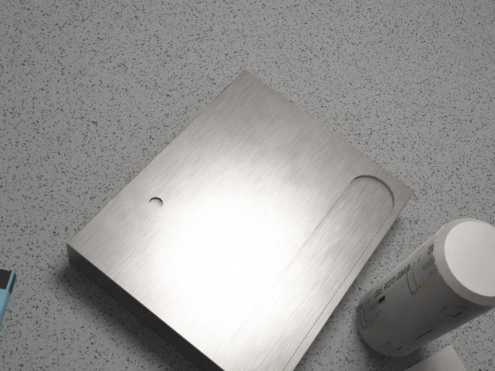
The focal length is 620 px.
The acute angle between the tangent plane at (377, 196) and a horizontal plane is 0 degrees.
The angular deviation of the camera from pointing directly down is 30 degrees.
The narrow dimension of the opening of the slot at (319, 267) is 3.8 cm.
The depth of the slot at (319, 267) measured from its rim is 0.4 cm.
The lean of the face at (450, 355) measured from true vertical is 90 degrees.
